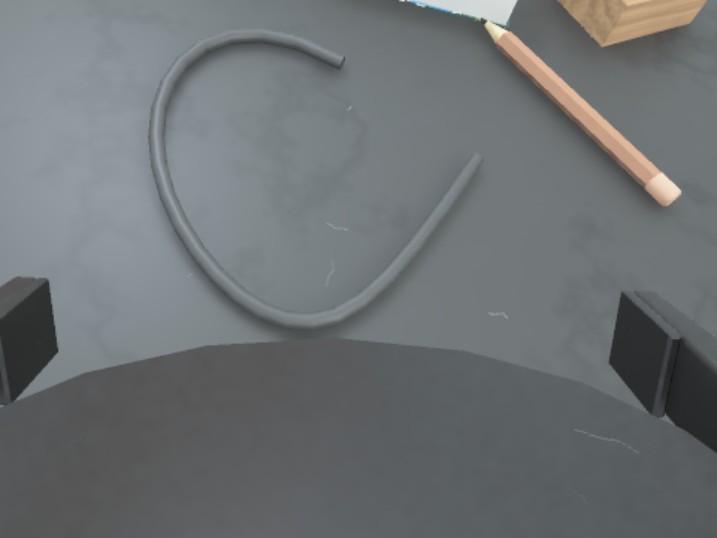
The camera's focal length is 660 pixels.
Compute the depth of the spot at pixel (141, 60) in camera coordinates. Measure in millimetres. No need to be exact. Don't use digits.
Two hundred ninety-two millimetres
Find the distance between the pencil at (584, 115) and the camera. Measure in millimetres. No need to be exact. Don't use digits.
Three hundred twenty-one millimetres
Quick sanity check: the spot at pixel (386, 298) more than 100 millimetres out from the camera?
Yes
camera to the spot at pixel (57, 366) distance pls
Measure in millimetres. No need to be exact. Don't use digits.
Two hundred thirteen millimetres
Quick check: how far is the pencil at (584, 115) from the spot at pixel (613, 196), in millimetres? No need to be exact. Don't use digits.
Forty-four millimetres
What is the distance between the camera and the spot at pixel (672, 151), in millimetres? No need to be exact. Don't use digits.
Three hundred thirty-three millimetres
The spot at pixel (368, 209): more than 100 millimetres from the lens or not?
Yes
